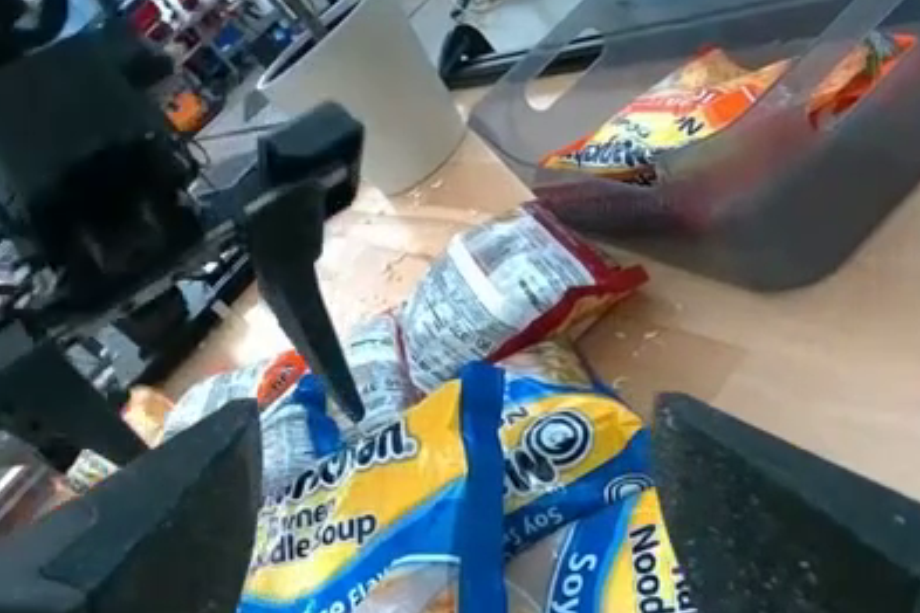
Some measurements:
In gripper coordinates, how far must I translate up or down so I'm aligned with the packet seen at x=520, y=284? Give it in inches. 2.3 down
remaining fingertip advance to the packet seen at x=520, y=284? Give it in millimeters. 238
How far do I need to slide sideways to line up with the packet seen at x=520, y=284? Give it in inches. 2.0 right
